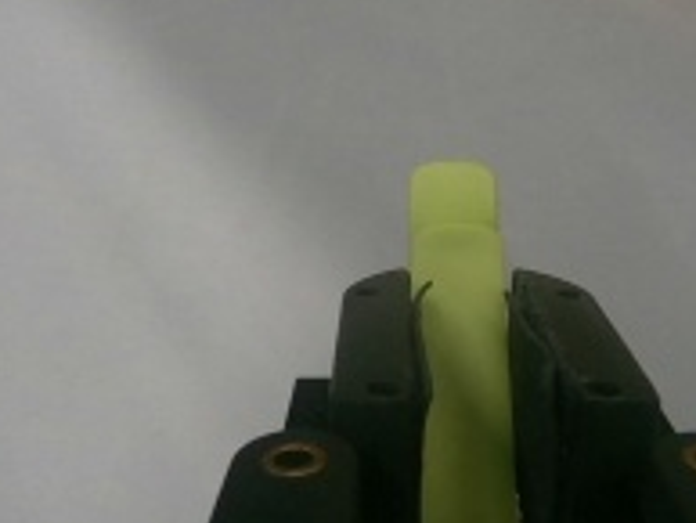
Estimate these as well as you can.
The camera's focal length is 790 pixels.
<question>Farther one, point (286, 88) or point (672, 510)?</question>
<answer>Point (286, 88)</answer>
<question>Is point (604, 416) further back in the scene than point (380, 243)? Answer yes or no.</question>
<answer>No</answer>
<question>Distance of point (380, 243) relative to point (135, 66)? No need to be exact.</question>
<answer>95 mm</answer>
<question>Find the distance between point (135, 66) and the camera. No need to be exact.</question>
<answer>223 mm</answer>
